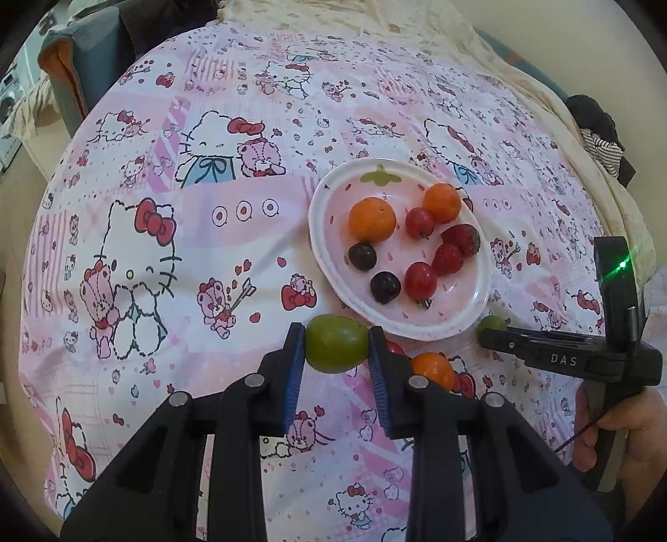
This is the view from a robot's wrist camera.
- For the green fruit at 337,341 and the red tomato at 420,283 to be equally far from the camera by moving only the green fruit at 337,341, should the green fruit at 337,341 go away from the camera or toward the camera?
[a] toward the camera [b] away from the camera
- [b] away from the camera
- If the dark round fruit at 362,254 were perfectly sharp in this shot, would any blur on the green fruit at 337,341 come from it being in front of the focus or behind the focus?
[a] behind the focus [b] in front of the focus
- [b] in front of the focus
